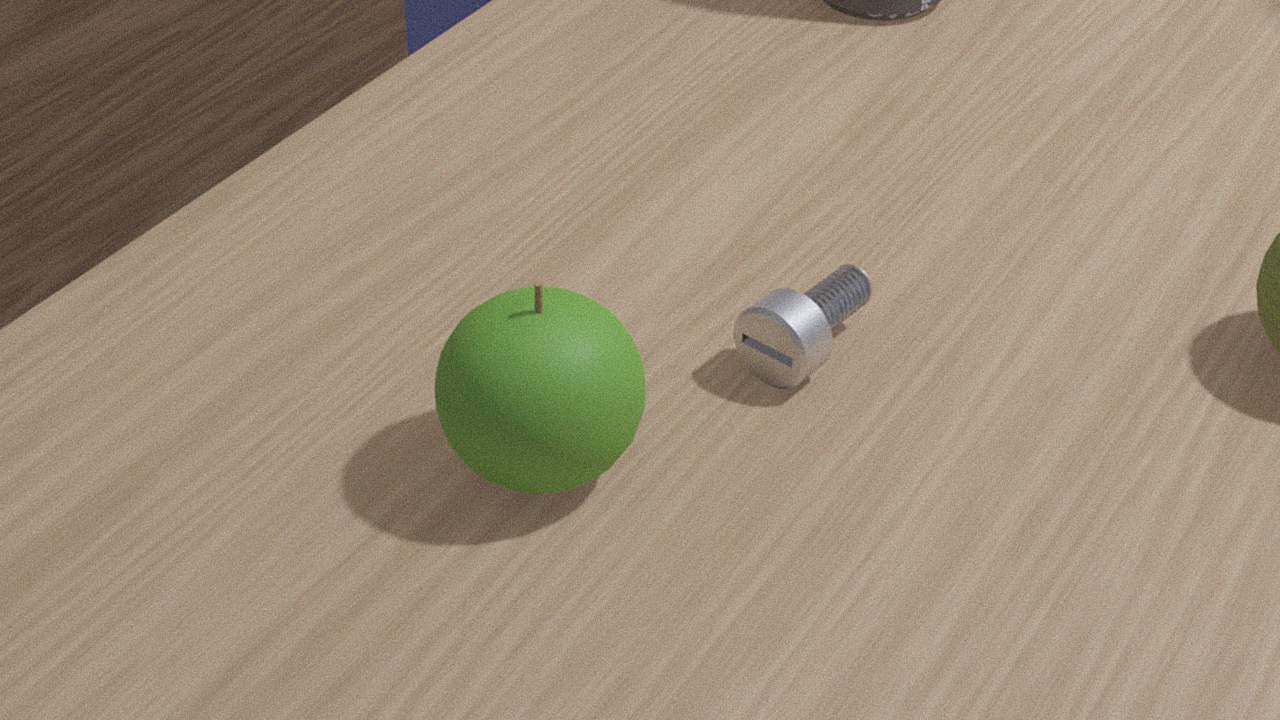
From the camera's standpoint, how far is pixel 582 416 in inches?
21.76

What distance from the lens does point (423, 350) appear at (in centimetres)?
64.4

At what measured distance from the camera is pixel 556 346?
1.816 feet

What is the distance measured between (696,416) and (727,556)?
6.6 cm

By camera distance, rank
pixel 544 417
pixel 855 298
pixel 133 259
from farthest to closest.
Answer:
pixel 133 259, pixel 855 298, pixel 544 417

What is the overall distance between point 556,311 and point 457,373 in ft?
0.114

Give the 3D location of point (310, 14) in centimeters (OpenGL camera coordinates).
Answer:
(-21.6, 22.7, -124.2)

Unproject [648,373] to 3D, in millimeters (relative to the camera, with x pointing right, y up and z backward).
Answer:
(3, -5, -636)

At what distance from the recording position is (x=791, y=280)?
680mm

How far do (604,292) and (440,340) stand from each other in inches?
2.48

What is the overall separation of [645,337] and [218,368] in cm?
14.5

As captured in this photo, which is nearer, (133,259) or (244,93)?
(133,259)

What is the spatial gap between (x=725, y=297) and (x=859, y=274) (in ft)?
0.170

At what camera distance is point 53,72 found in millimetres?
1061

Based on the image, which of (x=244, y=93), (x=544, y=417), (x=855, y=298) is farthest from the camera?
(x=244, y=93)

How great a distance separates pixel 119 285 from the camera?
67.0 cm

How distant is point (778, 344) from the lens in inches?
24.30

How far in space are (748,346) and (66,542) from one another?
0.736 ft

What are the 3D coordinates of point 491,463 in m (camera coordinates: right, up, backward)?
(-0.044, -0.031, -0.561)

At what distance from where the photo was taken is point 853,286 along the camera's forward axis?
642 millimetres

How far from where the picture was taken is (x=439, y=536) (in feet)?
1.877

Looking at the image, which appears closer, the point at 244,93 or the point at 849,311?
the point at 849,311
